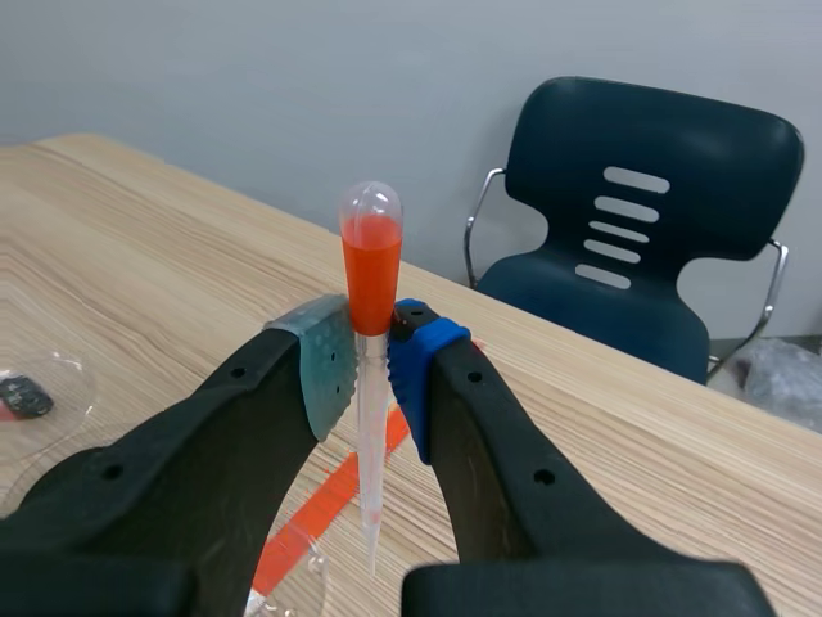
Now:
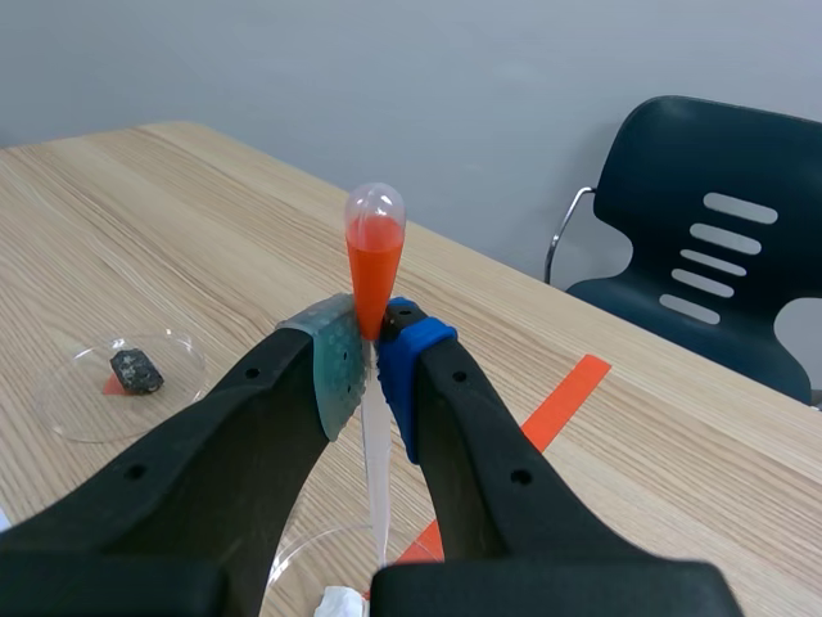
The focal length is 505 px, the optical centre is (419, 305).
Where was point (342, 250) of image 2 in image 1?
[239, 256]
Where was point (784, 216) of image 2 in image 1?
[675, 185]
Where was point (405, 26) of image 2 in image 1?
[305, 19]
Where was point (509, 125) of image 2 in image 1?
[418, 112]
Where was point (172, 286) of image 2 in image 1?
[65, 307]
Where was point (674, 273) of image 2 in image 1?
[587, 243]
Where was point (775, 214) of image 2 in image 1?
[667, 183]
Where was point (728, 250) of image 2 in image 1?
[631, 219]
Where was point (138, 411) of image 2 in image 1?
[28, 435]
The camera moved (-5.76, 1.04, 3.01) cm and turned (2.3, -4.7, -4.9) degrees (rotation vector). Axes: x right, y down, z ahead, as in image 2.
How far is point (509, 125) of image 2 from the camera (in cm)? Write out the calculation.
Match in image 1: (418, 112)
Lens distortion: small
Corrected for the turn = (418, 112) rotated by (-2.3, 4.7, 4.9) degrees = (475, 136)
Parallax in x = 475 - 509 = -34 px
Pixels from centre = 475 - 419 = 56 px
Depth = (focal length · move right - pixels from centre · move ahead) / parallax = (505 · (-5.76) - 56 · 3.01) / (-34) = (-2908.8 - 168.56) / (-34) = -3077.36 / (-34) = 90.5 cm
